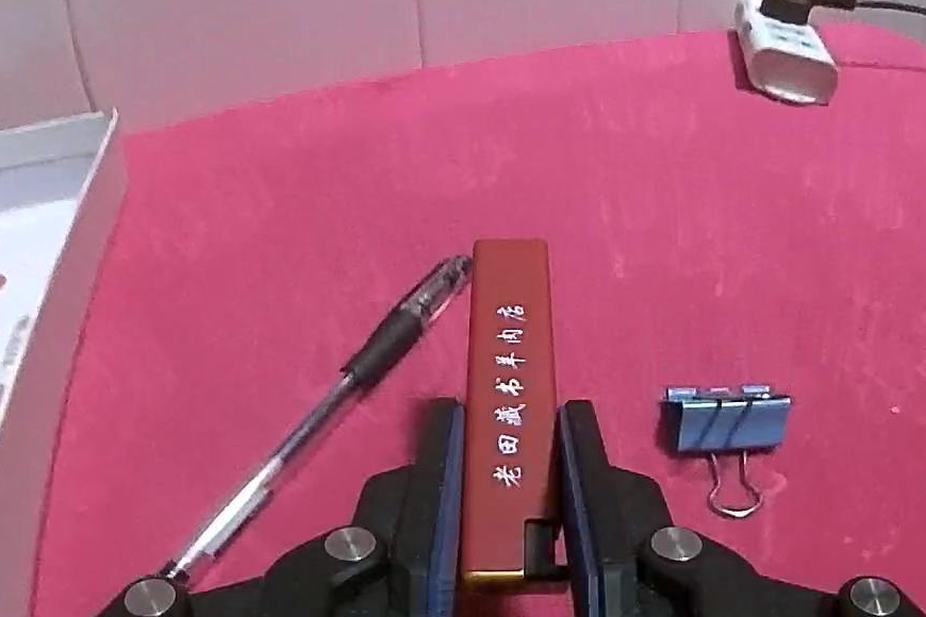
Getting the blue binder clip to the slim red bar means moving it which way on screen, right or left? left
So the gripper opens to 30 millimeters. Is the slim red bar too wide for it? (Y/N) N
